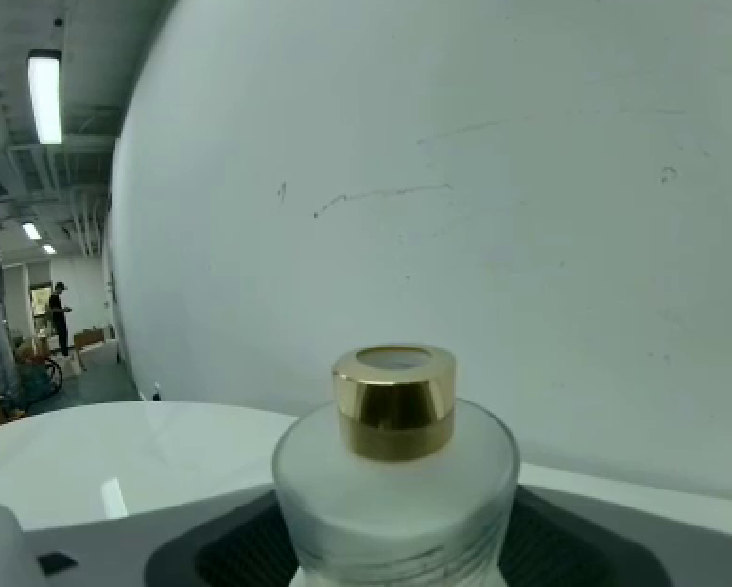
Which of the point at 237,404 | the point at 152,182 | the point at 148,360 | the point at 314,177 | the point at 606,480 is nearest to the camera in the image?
the point at 606,480

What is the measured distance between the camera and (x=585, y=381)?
13.0 centimetres

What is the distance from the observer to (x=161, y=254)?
0.74 m

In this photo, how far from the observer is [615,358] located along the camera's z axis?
0.390 feet

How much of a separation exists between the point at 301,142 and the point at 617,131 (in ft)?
0.87

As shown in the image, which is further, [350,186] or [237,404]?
[237,404]

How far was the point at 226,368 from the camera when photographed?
0.48 m

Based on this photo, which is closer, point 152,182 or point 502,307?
point 502,307

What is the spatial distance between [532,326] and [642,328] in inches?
2.43

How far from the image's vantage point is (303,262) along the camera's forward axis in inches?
11.44

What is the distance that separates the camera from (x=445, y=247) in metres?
0.19

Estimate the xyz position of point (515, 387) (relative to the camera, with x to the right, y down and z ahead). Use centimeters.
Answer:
(9.4, 5.8, 15.8)

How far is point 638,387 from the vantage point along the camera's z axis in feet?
0.36

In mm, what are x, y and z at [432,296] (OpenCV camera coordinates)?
(46, 1, 196)

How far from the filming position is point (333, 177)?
0.25m

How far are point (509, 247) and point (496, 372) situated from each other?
79mm

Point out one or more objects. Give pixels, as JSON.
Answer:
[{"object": "container", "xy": [394, 497]}]

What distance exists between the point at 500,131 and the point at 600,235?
86 mm
